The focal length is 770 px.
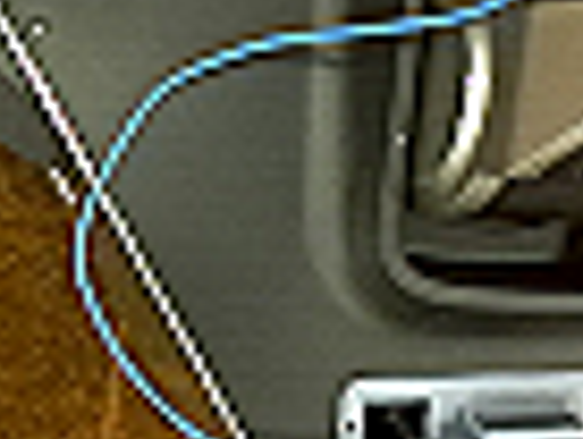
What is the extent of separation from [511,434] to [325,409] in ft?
0.339

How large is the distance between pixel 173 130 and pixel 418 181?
0.124m

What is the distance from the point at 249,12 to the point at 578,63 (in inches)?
6.65

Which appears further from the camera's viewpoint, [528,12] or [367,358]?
[367,358]

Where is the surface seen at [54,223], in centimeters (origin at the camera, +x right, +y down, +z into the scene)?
(-21.0, 0.4, 69.2)

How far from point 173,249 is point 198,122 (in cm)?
6.5

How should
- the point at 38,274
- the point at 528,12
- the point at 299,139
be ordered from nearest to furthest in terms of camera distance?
the point at 528,12 < the point at 299,139 < the point at 38,274

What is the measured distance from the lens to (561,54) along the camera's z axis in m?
0.304

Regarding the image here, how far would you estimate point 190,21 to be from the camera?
15.13 inches

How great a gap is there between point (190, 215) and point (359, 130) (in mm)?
96

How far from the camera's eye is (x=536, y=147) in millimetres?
315

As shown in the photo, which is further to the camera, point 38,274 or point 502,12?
point 38,274

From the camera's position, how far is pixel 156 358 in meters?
0.441

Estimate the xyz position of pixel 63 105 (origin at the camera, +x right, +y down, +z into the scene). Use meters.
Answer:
(-0.109, -0.055, 0.373)

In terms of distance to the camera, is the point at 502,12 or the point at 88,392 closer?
the point at 502,12

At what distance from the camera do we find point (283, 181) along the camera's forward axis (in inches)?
15.53

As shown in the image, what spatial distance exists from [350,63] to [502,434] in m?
0.217

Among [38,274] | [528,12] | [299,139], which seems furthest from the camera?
[38,274]

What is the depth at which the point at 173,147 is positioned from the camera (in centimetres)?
38.3

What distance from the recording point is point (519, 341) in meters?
0.447

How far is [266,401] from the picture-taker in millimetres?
405

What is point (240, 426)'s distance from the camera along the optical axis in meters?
0.401

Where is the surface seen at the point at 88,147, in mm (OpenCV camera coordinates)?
(-98, -35, 375)
